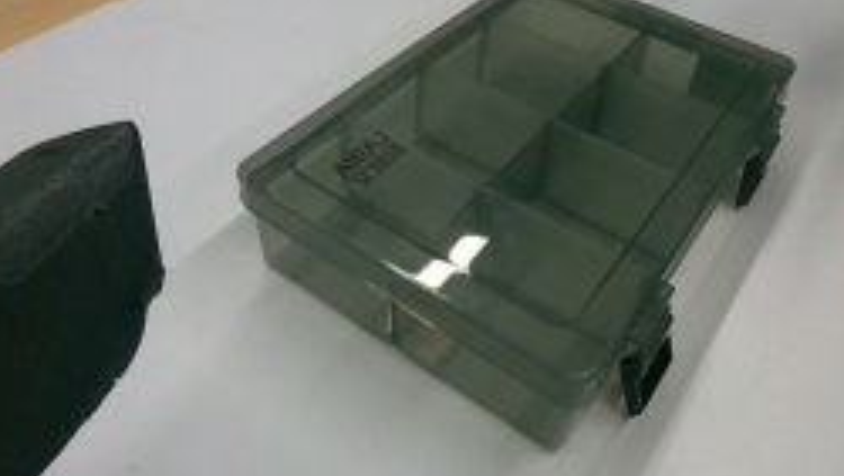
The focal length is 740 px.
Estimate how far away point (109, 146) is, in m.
0.078
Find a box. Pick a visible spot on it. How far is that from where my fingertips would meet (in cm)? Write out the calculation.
Where the fingertips would meet: pixel (491, 147), depth: about 10.8 cm
Box: pixel (481, 204), depth: about 24.4 cm
Forward = object depth - fingertip depth = 24.4 - 10.8 = 13.6 cm
Right of the fingertips: about 0.2 cm
Down from the fingertips: about 1.3 cm
Total distance = sqrt(forward^2 + right^2 + down^2) = sqrt(13.6^2 + 0.2^2 + 1.3^2) = 13.7 cm
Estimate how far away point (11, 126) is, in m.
0.320
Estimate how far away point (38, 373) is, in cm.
6.7
